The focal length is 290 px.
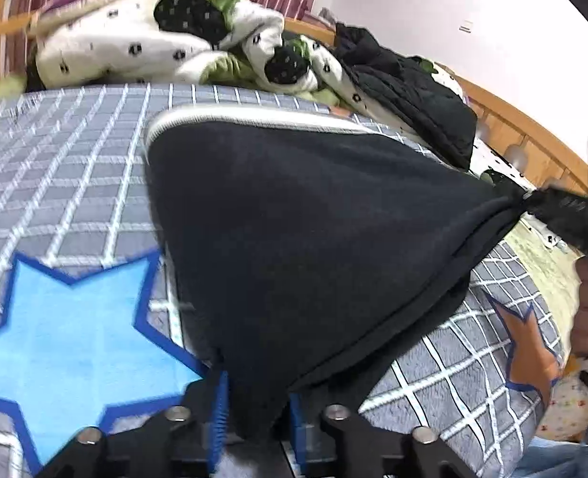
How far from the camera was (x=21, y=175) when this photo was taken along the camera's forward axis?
0.20 meters

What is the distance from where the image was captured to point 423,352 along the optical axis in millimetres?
189

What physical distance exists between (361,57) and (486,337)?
0.95 m

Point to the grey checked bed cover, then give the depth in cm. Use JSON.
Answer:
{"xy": [21, 190], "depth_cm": 18.8}

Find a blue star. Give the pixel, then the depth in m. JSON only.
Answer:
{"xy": [69, 333], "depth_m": 0.116}

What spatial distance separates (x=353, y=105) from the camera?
77.8cm

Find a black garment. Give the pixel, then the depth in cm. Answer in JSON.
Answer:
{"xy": [407, 89], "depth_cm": 77.0}

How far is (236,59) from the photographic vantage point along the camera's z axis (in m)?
0.59

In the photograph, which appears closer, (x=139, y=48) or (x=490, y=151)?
(x=139, y=48)

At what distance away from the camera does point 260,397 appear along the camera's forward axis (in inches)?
3.69

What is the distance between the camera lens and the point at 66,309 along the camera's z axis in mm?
126

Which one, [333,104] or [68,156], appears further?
[333,104]

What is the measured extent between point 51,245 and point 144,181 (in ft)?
0.37

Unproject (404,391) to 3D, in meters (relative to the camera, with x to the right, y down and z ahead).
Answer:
(0.073, 0.092, 0.158)

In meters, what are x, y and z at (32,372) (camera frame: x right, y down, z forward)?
(-0.129, 0.062, 0.090)

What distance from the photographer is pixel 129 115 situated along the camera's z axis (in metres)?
0.37

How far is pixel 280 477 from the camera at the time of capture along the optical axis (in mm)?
98

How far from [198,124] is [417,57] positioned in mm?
1245

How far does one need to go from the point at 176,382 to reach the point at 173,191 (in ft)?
0.40

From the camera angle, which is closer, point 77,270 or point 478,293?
point 77,270
